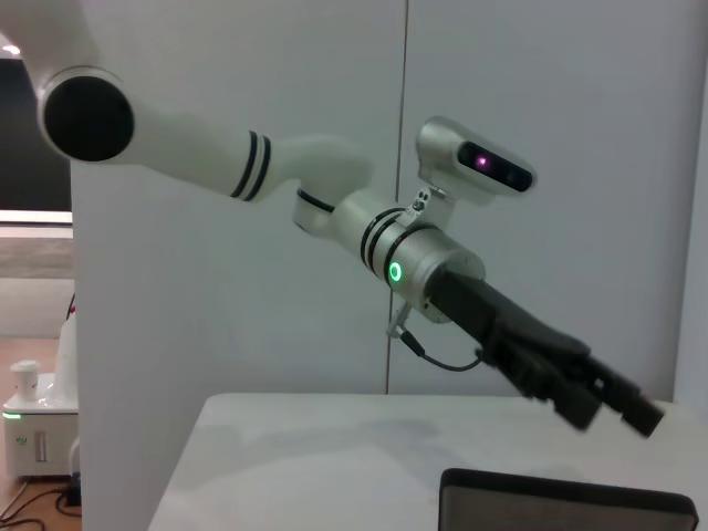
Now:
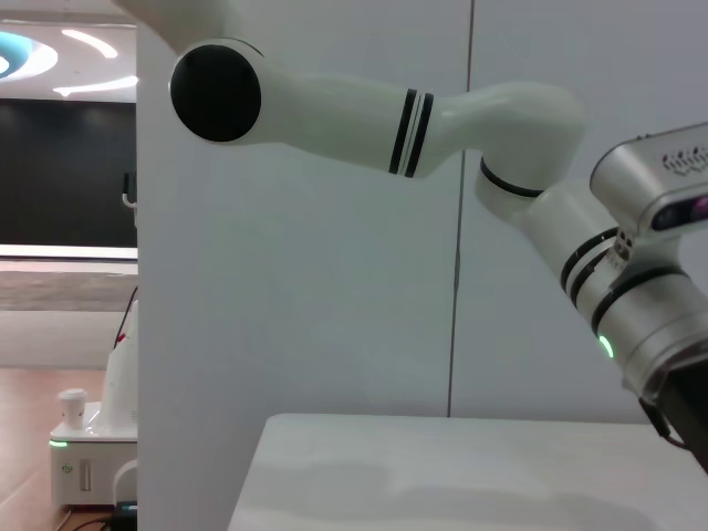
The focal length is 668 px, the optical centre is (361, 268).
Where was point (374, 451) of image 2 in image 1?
[310, 434]
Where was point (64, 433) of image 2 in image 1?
[18, 405]
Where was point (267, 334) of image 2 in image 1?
[207, 318]
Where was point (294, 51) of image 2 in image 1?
[230, 32]
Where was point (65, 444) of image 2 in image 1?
[19, 416]
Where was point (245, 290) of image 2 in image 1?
[183, 274]
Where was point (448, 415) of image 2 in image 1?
[387, 394]
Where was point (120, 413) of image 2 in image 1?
[73, 385]
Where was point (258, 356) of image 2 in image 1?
[198, 339]
